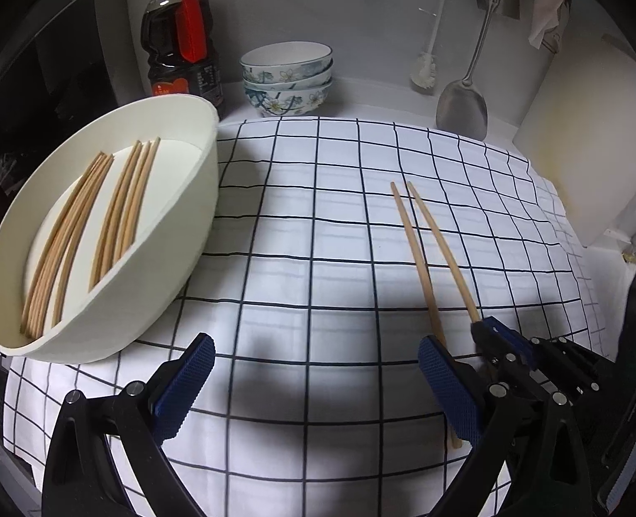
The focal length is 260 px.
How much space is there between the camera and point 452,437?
125 millimetres

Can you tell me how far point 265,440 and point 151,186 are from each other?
0.232 meters

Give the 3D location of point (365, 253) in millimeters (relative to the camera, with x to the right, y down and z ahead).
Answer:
(38, -4, 203)

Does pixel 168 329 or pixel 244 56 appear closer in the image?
pixel 168 329

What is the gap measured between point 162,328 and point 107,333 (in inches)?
2.09

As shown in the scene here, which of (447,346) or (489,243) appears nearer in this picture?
(447,346)

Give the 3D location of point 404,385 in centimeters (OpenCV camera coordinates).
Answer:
(5.8, 8.5, 14.8)

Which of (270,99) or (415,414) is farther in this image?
(270,99)

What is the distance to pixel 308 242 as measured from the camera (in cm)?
20.4

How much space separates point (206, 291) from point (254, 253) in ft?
0.157

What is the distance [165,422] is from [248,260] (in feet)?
0.469

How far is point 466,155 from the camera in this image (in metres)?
0.284

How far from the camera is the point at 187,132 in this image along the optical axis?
22.6 centimetres

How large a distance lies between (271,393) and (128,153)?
0.309 metres

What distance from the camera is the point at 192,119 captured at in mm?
208

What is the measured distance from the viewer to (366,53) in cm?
29.8

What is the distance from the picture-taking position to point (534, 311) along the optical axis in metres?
0.181

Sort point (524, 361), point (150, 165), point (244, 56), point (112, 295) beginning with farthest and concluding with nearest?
point (244, 56) → point (150, 165) → point (524, 361) → point (112, 295)

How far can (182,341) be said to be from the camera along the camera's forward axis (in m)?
0.152

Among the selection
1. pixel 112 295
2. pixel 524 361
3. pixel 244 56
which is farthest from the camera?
pixel 244 56

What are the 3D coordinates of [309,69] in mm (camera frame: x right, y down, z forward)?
(-9, -216, 234)

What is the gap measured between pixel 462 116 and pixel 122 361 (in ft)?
1.551

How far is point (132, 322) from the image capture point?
4.72 inches
